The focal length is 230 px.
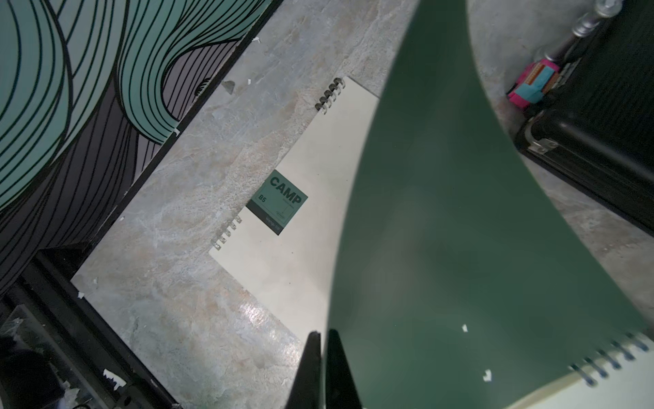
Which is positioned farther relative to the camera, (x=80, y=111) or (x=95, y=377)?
(x=95, y=377)

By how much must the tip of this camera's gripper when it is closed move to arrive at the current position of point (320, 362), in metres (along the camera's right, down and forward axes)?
(-0.001, -0.002, -0.019)

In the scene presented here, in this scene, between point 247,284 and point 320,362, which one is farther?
point 247,284

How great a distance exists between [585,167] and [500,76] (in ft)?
0.433

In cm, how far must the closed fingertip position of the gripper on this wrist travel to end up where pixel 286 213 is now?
19.4

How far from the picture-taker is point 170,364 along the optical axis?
0.272 metres

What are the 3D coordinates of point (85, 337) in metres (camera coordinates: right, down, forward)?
(-0.293, 0.149, 0.281)

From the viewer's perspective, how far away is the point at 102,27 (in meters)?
0.226

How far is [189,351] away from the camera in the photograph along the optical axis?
0.892ft

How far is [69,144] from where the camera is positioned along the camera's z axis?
254 millimetres

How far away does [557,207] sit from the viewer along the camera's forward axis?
0.815ft

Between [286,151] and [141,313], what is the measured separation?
0.857 ft

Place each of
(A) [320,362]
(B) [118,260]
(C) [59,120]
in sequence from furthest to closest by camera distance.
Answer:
(B) [118,260]
(C) [59,120]
(A) [320,362]

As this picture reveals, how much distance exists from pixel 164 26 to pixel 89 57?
0.084 metres

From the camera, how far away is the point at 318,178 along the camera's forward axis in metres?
0.280

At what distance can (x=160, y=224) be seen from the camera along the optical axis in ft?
0.980

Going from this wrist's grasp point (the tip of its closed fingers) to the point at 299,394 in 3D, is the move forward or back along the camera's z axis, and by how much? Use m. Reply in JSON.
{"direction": "back", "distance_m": 0.032}

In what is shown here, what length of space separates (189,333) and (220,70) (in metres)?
0.328

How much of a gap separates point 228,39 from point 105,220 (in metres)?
0.288

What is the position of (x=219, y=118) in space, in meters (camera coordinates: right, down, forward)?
(-0.140, -0.114, 0.311)

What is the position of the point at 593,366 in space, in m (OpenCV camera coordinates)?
(0.261, 0.143, 0.220)

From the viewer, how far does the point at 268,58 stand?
31.5 cm

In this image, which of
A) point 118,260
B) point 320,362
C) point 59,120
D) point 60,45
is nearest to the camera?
point 320,362

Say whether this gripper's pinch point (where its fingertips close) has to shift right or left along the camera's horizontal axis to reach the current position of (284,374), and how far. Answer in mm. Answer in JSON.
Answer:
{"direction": "left", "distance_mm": 43}

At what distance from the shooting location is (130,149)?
0.299m

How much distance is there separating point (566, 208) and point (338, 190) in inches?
9.76
